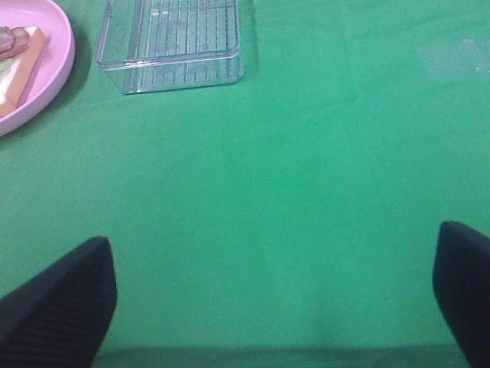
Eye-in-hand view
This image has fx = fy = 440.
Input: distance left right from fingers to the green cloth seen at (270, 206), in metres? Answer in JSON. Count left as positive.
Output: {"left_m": -0.008}
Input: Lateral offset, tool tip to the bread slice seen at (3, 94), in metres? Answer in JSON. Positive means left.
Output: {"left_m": 0.240}
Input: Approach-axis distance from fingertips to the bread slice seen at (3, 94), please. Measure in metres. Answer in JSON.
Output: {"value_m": 0.311}
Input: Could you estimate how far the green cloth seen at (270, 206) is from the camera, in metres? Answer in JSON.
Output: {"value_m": 0.359}
